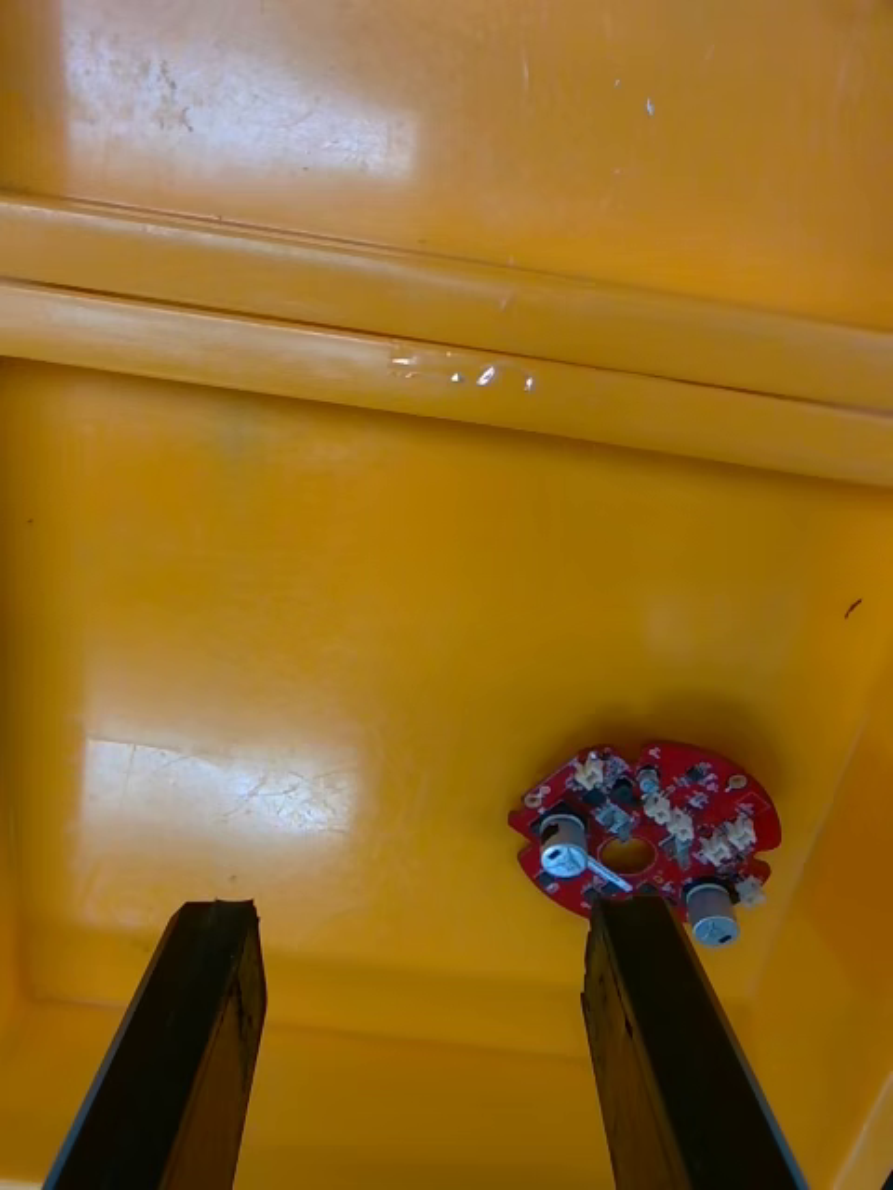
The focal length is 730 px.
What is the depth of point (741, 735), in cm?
25.6
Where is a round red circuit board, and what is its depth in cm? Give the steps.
Location: (683, 815)
Endpoints: (518, 829), (780, 829)
Apparent span = 780 - 518 = 262 px
Physical span ≈ 9.1 cm
Depth = focal length × physical span / apparent span = 730 × 9.1 / 262 = 25.4 cm
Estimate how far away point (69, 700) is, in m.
0.26
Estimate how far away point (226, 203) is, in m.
0.20
